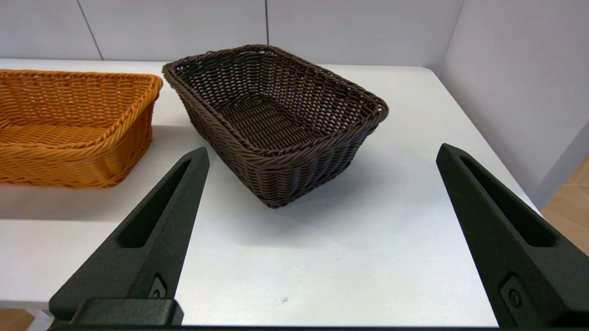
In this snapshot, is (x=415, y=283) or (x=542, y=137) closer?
(x=415, y=283)

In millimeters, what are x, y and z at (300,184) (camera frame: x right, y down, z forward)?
(5, 18, 316)

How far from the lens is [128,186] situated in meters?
0.365

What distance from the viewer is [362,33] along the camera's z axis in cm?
63.7

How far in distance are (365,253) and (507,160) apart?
0.320 metres

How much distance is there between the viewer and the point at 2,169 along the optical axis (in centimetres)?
32.5

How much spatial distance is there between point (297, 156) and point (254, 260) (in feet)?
0.363

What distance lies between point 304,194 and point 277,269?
0.304ft

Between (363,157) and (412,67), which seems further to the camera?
(412,67)

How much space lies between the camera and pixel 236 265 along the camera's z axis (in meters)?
0.284

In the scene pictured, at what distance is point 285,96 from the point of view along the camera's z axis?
1.566 ft

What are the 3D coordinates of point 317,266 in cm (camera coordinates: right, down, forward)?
(2.2, 9.5, 28.4)

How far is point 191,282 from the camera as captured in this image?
0.270 m

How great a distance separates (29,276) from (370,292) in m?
0.312

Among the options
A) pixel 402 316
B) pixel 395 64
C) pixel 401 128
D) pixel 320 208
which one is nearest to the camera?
pixel 402 316

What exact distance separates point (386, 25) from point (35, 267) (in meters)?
0.684

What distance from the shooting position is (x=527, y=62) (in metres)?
0.423

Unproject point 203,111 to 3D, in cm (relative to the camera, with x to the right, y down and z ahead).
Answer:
(-10.0, -6.1, 32.5)

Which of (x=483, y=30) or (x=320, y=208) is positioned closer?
(x=320, y=208)

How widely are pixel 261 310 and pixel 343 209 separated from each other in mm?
143

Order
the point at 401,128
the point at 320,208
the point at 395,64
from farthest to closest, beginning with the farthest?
the point at 395,64
the point at 401,128
the point at 320,208

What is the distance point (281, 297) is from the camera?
10.28 inches

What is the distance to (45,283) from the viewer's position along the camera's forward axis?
26.7 centimetres
